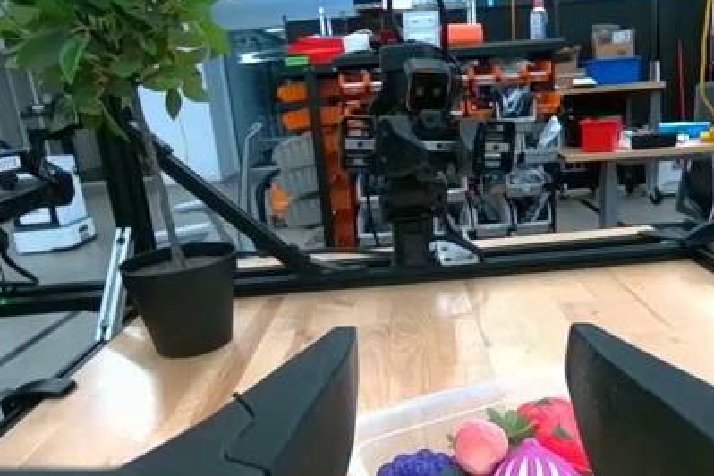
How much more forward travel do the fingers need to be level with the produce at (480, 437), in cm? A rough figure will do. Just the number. 17
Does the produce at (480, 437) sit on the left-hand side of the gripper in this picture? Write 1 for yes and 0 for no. 0
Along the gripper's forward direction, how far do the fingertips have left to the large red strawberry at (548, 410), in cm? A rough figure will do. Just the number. 20
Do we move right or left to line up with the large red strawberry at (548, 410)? right
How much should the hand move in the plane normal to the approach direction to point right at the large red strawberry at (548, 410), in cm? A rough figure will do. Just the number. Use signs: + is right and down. [8, 16]
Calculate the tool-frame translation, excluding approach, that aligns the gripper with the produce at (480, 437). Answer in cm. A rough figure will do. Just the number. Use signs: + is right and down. [3, 15]
